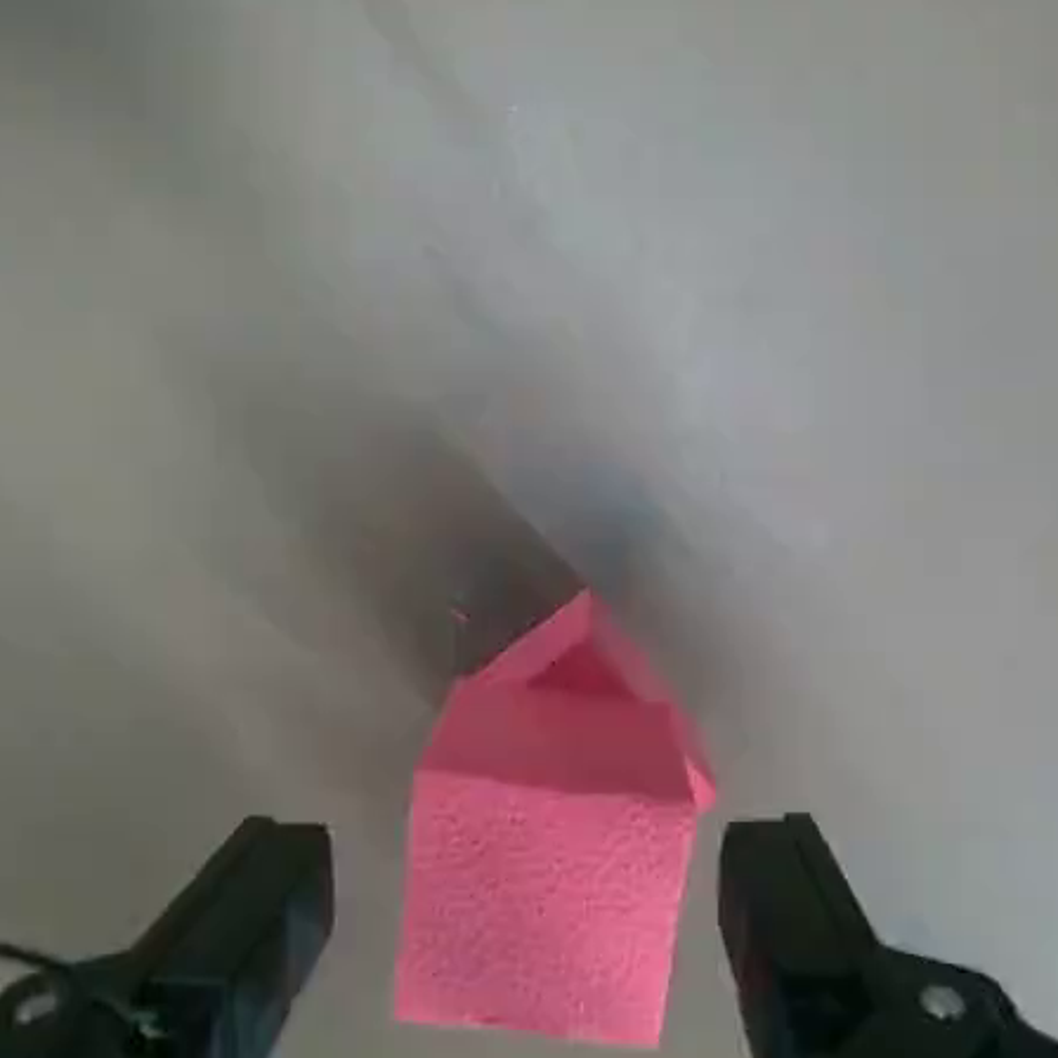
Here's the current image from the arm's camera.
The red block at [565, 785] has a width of 58 mm.
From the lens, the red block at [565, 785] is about 189 mm away.
